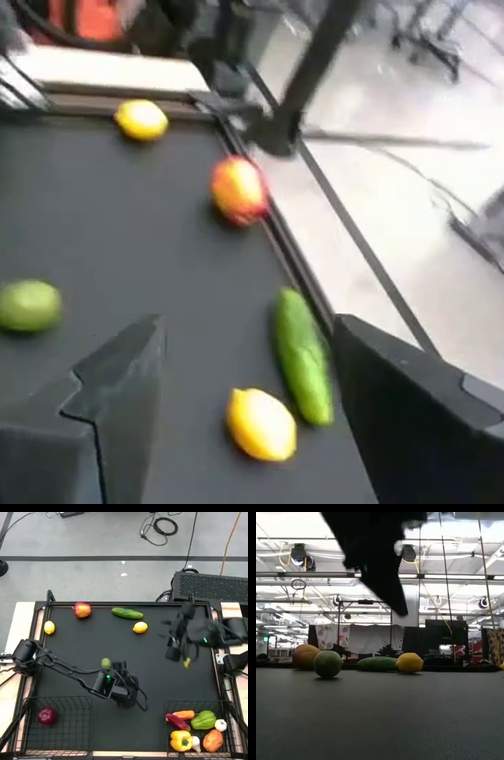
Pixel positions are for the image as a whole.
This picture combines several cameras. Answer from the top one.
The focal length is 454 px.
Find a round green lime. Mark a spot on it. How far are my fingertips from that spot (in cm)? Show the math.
Where the fingertips would meet: pixel (255, 331), depth: about 10.9 cm
Round green lime: pixel (28, 304), depth: about 41.8 cm
Ahead = object depth - fingertip depth = 41.8 - 10.9 = 30.9 cm
Right of the fingertips: about -17.9 cm
Down from the fingertips: about 2.7 cm
Straight-line distance = sqrt(ahead^2 + right^2 + down^2) = sqrt(30.9^2 + (-17.9)^2 + 2.7^2) = 35.8 cm
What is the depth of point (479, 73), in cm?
401.1
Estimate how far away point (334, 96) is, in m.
2.879
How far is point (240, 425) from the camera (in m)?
0.421
